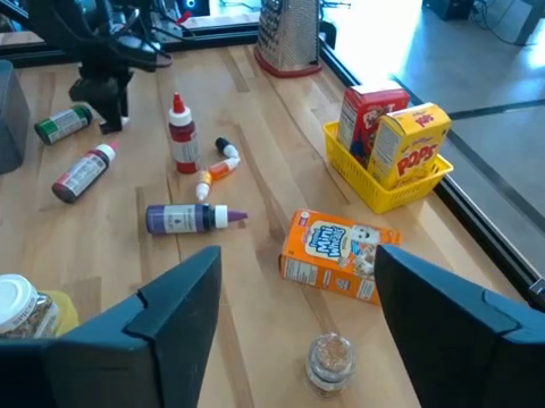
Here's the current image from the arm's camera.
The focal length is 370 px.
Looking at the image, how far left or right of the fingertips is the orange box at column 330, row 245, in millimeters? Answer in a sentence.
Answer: The sideways correction needed to align the end effector with the orange box at column 330, row 245 is 53 mm right.
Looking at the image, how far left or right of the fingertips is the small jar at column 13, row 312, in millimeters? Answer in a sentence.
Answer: The sideways correction needed to align the end effector with the small jar at column 13, row 312 is 200 mm left.
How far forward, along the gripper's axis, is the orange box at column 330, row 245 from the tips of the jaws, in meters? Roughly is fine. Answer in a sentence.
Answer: In the gripper's forward direction, the gap from the tips to the orange box at column 330, row 245 measures 0.26 m.
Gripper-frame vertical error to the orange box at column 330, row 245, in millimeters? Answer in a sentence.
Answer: The gripper's vertical error to the orange box at column 330, row 245, expressed in its own frame, is 130 mm down.
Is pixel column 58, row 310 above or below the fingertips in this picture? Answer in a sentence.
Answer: Pixel column 58, row 310 appears below the fingertips in the picture.
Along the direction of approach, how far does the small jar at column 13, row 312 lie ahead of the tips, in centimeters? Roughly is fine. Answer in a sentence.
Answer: Depth-wise, along the approach, the small jar at column 13, row 312 lies in front of the fingers by 13 cm.
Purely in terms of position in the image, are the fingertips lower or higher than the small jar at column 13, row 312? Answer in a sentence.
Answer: In the image, the fingertips appear higher than the small jar at column 13, row 312.
